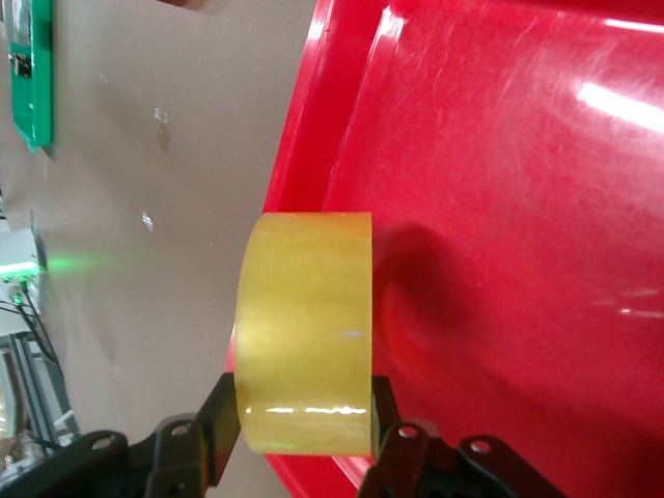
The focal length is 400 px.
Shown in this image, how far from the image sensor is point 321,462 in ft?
0.898

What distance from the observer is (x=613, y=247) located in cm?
15.1

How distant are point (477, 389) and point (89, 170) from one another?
2.238ft

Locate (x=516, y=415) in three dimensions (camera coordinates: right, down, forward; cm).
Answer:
(8.3, 7.6, 18.3)

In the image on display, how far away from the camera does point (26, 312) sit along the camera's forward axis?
3.591 feet

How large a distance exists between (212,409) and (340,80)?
18.4cm

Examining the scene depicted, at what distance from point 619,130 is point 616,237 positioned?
0.040 meters

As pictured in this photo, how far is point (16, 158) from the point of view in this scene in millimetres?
1179

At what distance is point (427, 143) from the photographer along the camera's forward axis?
20.5cm

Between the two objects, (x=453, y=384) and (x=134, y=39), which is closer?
(x=453, y=384)

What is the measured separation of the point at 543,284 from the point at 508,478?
0.321 ft

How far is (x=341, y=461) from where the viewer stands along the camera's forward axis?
10.56 inches

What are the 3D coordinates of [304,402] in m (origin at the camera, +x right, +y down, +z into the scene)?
(-0.010, 0.053, 0.139)

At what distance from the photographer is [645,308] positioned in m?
0.146

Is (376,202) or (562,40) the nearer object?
(562,40)

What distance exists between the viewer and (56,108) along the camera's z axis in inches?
30.81

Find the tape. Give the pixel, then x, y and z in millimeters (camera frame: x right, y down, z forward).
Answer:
[304,332], at (-11, 29, 140)

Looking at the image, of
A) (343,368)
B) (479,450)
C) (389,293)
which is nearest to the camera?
(479,450)

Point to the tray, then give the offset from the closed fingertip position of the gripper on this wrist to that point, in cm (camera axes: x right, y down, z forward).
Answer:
(498, 208), offset (8.5, -7.9, 1.8)
